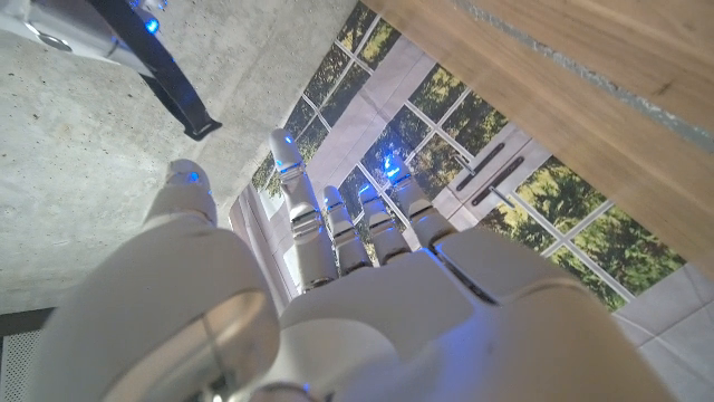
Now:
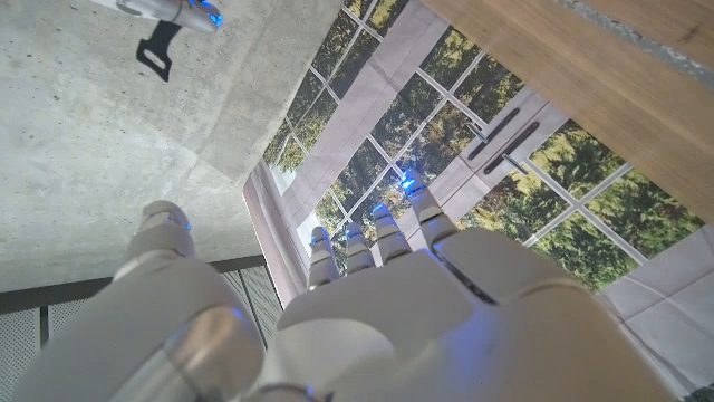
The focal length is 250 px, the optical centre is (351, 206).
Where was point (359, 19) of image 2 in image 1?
[351, 53]
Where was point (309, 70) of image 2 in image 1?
[301, 98]
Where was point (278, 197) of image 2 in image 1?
[265, 221]
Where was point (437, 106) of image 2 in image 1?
[426, 138]
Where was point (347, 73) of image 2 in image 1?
[338, 102]
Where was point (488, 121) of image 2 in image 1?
[474, 154]
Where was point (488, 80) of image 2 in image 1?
[473, 116]
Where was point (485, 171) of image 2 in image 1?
[473, 203]
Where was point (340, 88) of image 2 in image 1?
[331, 116]
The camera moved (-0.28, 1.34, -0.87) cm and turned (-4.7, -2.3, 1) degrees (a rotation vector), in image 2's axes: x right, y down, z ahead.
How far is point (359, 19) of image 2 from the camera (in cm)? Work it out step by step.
Match in image 1: (351, 53)
Lens distortion: small, but non-square pixels can throw off triangulation
Depth ~ 75.6 cm
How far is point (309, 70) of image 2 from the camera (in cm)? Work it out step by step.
Match in image 1: (301, 98)
Lens distortion: small, but non-square pixels can throw off triangulation
Depth ~ 88.5 cm
